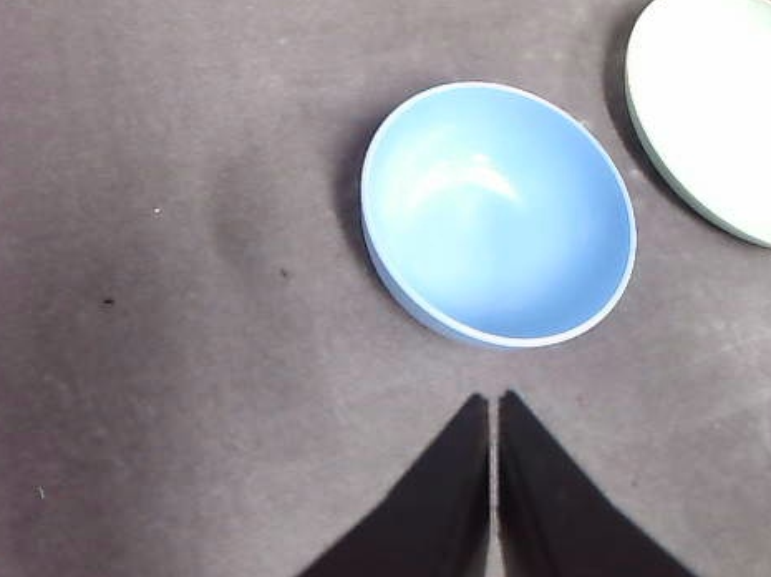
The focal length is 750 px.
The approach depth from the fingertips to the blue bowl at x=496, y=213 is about 272 mm.
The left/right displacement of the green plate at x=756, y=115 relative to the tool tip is 178 mm right.
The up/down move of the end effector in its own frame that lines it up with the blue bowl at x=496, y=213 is 58 mm down.
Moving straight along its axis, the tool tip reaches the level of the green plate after 407 mm.
